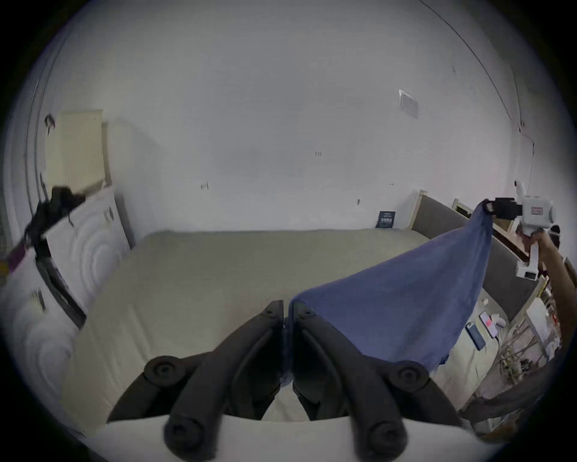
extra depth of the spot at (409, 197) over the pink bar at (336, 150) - not in the image
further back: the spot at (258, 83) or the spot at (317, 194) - the spot at (317, 194)
